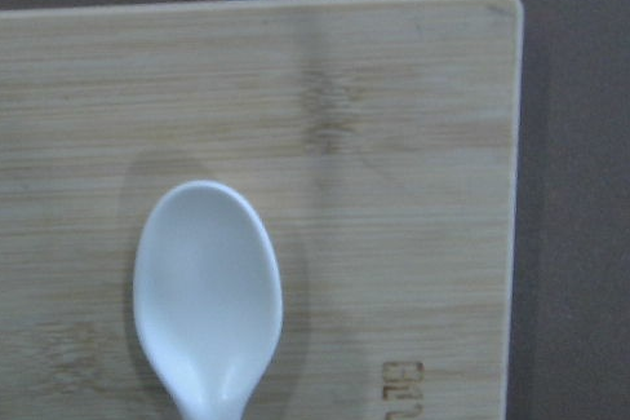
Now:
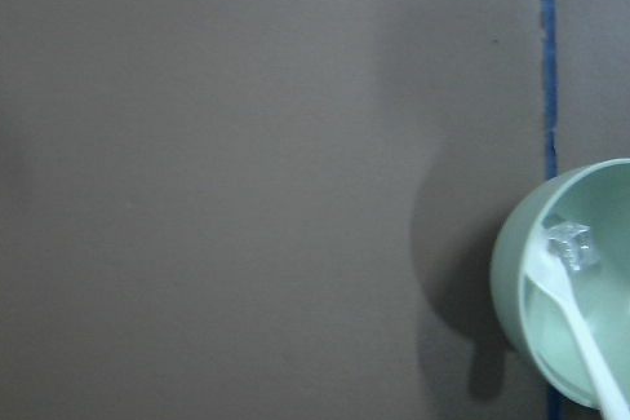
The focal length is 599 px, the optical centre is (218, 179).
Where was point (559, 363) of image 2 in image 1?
out of view
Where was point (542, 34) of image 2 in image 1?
out of view
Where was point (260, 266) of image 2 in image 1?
out of view
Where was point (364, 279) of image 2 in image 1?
out of view
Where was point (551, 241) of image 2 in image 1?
out of view
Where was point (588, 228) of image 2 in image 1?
out of view
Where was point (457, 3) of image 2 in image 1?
out of view
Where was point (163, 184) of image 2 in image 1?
out of view
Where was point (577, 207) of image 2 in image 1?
out of view
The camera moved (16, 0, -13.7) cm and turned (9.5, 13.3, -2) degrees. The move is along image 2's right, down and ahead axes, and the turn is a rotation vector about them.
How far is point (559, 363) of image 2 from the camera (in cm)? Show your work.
In image 1: out of view, so can't triangulate
Estimated depth ~ 34.2 cm
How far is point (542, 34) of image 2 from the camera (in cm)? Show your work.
In image 1: out of view, so can't triangulate
Estimated depth ~ 36.6 cm
